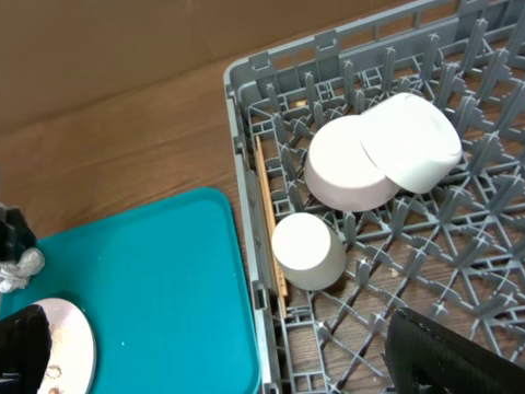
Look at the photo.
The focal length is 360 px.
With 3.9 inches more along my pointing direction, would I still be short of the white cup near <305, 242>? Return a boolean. true
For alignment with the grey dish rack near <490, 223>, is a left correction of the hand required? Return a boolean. false
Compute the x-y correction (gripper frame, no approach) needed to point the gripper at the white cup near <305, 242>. right 3.3 inches / down 4.3 inches
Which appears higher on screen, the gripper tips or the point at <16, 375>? the gripper tips
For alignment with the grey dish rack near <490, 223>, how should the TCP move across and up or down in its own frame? right 12.0 inches / down 4.8 inches
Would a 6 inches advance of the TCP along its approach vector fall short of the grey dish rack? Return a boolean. true
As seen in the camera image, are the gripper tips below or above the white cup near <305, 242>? below
